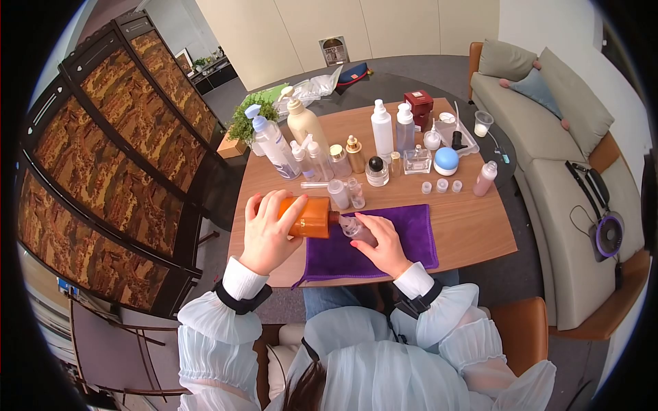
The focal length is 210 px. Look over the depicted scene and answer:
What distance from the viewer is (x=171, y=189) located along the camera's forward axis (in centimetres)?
115.3

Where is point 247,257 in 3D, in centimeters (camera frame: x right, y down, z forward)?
(-13.9, 8.4, 29.5)

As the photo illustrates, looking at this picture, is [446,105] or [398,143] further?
[446,105]

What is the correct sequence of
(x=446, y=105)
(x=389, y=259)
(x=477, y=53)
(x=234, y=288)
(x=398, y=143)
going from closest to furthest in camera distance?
1. (x=234, y=288)
2. (x=389, y=259)
3. (x=398, y=143)
4. (x=446, y=105)
5. (x=477, y=53)

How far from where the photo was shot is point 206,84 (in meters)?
2.854

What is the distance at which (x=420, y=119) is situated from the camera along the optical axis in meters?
0.526

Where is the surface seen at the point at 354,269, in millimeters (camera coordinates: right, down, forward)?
(34, 141, 426)

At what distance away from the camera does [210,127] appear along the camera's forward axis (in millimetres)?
1521

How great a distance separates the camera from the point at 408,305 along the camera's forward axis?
1.223 feet

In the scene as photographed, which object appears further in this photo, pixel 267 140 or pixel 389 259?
pixel 267 140

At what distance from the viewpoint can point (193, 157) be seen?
1304mm

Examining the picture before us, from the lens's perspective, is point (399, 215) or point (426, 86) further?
point (426, 86)

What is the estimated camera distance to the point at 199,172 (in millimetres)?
1450

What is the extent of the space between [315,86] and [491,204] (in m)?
0.810

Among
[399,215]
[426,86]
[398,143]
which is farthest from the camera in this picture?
[426,86]

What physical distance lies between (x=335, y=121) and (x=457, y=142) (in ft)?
1.276

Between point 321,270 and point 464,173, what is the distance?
0.424m

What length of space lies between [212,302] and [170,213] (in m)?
1.196

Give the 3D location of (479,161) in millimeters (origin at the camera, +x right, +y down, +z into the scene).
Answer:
(388, -112, 474)

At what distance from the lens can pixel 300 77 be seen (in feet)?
6.811

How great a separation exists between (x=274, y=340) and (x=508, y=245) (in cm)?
73.4

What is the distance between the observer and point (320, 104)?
2.665ft

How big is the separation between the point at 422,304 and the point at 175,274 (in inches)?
54.86
